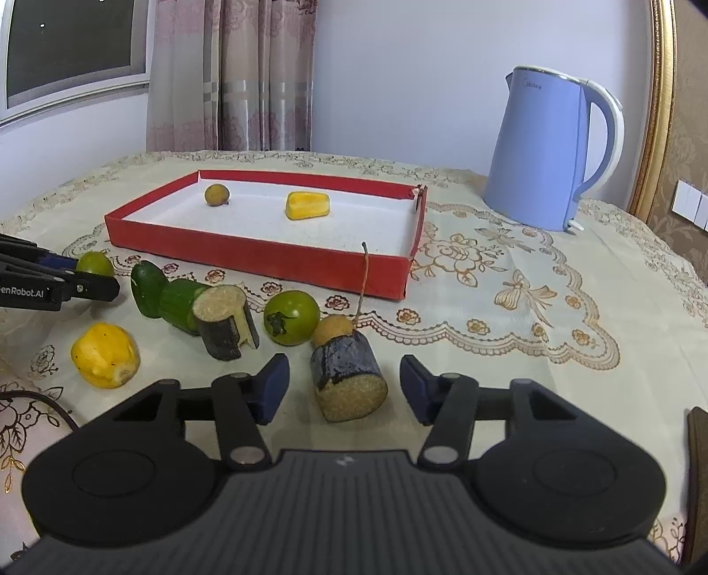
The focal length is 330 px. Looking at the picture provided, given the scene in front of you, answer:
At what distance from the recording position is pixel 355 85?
1.164m

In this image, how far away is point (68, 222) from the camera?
0.359m

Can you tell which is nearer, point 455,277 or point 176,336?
point 176,336

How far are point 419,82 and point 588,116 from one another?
33.82 inches

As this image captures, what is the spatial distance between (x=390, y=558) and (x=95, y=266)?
0.262 metres

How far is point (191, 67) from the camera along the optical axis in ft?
2.564

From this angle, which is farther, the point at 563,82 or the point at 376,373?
the point at 563,82

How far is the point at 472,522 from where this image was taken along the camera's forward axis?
0.127ft

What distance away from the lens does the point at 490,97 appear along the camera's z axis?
90.6cm

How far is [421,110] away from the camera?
1072 mm

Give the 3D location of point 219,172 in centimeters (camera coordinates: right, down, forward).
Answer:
(-17.6, -15.3, 43.0)

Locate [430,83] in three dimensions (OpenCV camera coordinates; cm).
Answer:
(31.2, -70.3, 100.3)

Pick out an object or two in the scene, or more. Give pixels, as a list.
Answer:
- floral lace tablecloth [509,288]

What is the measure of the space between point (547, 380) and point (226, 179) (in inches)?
17.40

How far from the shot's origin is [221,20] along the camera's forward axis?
29.53 inches

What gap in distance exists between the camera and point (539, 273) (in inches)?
11.62

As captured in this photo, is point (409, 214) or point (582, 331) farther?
point (409, 214)

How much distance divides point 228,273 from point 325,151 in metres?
1.243
